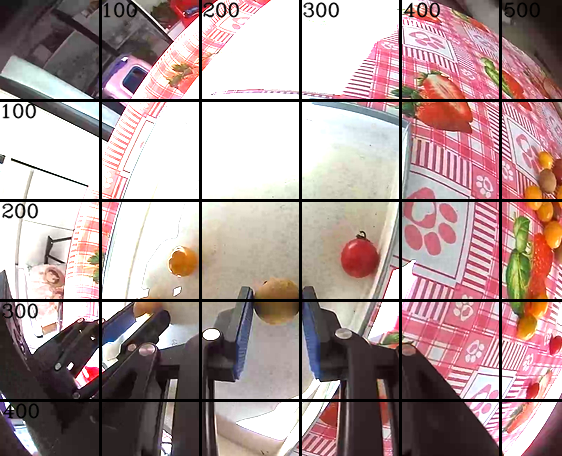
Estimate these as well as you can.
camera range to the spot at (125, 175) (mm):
183
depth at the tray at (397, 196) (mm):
101
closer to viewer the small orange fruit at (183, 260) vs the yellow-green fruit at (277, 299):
yellow-green fruit
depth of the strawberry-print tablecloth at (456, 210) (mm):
111
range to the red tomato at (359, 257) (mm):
114
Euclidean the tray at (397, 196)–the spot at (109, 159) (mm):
249
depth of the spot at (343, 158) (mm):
137
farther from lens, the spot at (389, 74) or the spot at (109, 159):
spot at (109, 159)
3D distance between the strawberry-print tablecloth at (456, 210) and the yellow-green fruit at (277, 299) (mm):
136
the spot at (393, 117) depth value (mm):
101
